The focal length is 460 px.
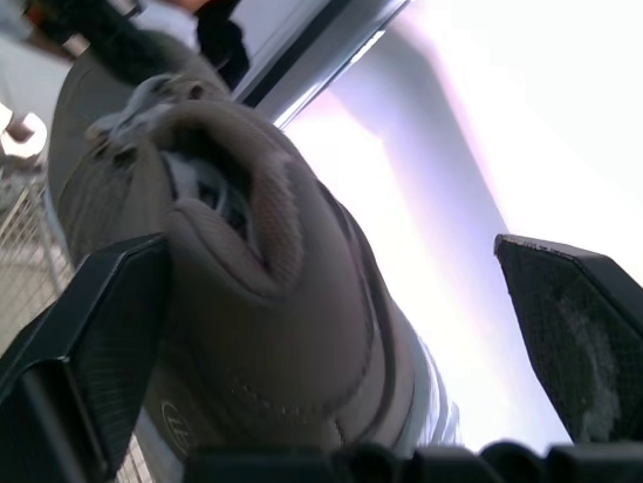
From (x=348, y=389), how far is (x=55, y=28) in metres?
0.247

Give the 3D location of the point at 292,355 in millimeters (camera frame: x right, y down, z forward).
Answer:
(-5, 21, 83)

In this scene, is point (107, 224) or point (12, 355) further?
point (107, 224)

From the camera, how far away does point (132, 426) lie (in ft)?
0.251

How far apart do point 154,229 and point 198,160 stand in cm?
1.9

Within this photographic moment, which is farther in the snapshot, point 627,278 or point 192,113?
point 192,113

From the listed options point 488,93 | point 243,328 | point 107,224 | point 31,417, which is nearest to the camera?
point 31,417

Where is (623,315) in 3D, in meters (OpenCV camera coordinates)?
(0.045, 0.011, 0.068)

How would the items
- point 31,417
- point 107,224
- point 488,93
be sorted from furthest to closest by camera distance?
1. point 488,93
2. point 107,224
3. point 31,417

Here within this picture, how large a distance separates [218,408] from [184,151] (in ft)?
0.184

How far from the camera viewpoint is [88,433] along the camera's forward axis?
0.212 ft

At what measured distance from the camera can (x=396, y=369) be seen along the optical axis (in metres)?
0.105

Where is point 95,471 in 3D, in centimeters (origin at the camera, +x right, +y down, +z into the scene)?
(-3.5, 3.6, 6.9)

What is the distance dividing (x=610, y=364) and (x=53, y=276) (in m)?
0.474

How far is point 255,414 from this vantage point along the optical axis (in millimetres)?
85

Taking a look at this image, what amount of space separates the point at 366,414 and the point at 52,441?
57mm

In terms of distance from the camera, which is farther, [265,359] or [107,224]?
[107,224]

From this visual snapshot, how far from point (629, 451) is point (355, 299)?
5.0 cm

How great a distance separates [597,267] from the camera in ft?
0.255

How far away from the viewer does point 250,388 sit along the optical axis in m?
0.084

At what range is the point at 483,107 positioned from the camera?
0.970 m

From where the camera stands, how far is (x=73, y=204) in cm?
14.0

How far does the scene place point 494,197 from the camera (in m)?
0.962
